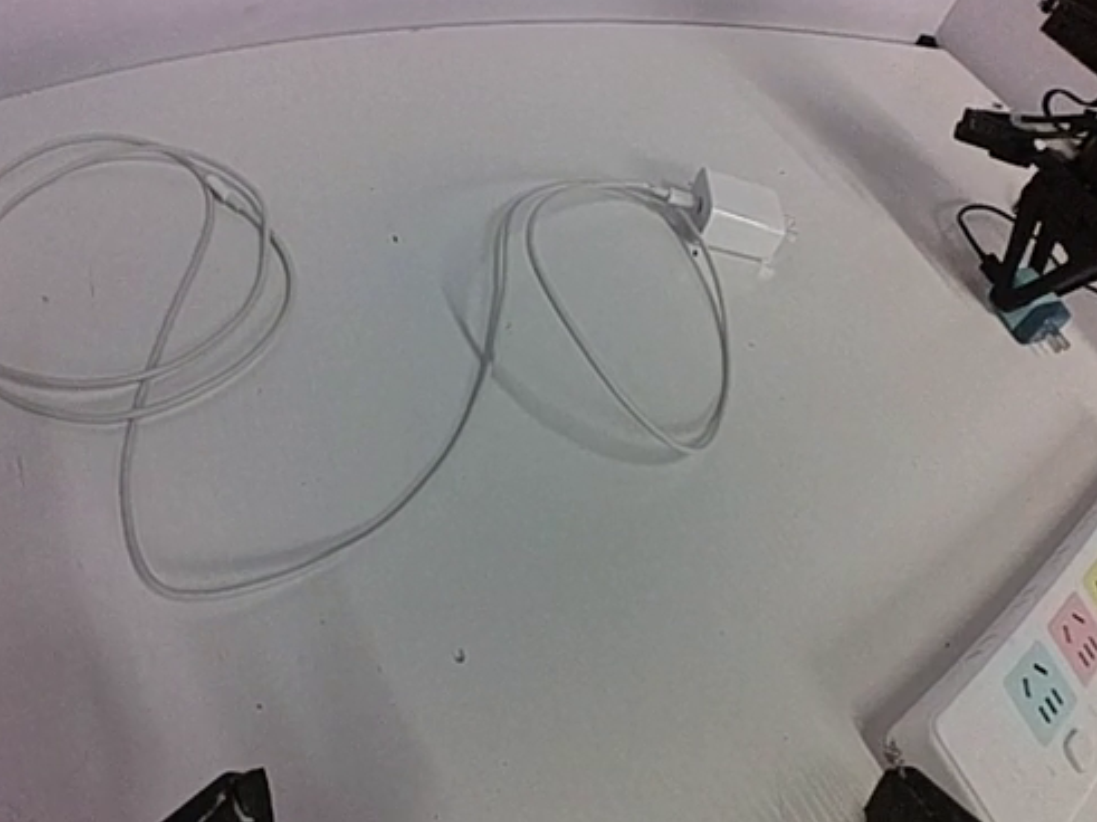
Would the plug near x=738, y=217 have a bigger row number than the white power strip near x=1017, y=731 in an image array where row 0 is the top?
no
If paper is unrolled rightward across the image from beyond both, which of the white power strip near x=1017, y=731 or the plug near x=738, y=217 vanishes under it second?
the white power strip
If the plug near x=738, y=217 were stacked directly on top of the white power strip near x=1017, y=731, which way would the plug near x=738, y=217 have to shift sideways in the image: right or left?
right
